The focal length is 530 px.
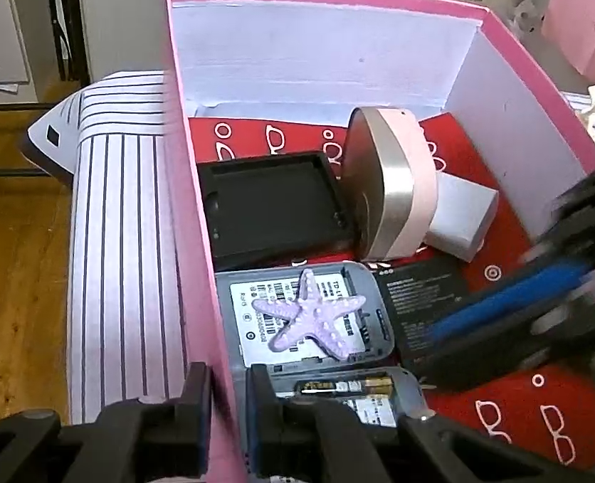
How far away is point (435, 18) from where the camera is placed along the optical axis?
30.8 centimetres

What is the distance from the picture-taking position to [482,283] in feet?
0.933

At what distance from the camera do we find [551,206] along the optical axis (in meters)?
0.281

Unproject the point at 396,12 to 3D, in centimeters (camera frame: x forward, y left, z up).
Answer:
(30.0, -6.3, 13.9)

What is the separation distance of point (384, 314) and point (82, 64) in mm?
1079

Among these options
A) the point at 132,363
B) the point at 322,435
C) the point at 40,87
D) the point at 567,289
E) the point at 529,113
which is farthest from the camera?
the point at 40,87

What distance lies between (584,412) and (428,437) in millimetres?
206

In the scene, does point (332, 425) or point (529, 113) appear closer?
point (332, 425)

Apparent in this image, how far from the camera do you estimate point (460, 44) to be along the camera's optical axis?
32.9cm

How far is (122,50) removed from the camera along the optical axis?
3.501 feet

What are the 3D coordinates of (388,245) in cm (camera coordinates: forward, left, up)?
(27.3, -4.8, -0.2)

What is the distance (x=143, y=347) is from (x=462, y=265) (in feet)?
0.585

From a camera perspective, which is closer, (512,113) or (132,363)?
(132,363)

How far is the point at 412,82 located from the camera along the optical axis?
347 mm

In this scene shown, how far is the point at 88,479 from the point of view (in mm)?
67

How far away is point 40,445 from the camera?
0.245 ft

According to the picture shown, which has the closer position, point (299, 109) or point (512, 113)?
point (512, 113)

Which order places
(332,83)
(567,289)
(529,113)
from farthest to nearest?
(332,83)
(529,113)
(567,289)

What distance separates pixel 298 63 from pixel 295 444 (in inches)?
10.38

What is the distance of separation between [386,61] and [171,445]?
11.57 inches

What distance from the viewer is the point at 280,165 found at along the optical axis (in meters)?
0.305

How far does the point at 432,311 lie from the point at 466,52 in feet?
0.598

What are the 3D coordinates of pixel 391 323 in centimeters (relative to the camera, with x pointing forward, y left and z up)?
(26.6, -4.8, -4.1)
